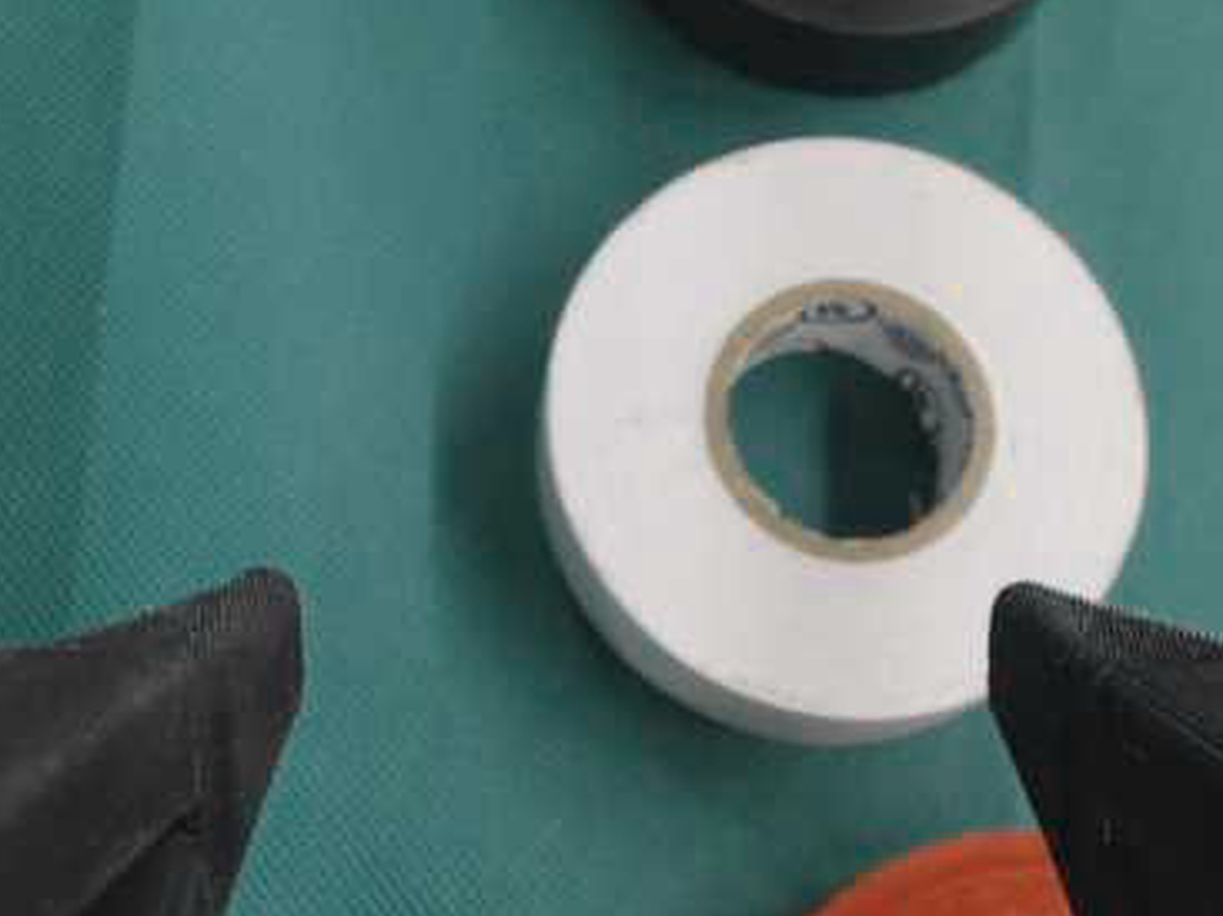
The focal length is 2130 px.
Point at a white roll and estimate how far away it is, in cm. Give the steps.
Position in the image: (877, 252)
Endpoints: (602, 634), (1059, 238)
Span in pixels = √((1059 − 602)² + (634 − 238)²) = 605 px
Physical span ≈ 7.8 cm
Distance from the camera = focal length × physical span / span in pixels = 2130 × 7.8 / 605 = 27.5 cm
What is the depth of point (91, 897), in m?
0.136
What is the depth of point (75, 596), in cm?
26.3
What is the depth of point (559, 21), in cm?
29.4
